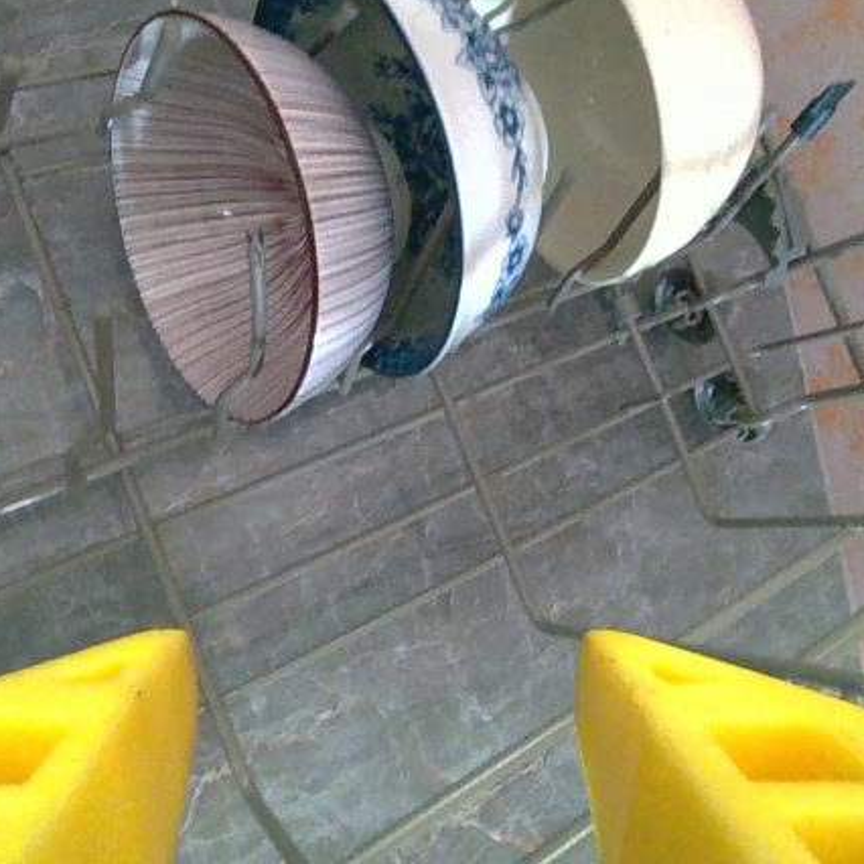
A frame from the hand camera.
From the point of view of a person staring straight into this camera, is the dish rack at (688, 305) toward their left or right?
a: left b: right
a
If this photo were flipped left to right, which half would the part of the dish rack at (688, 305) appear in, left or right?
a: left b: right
a
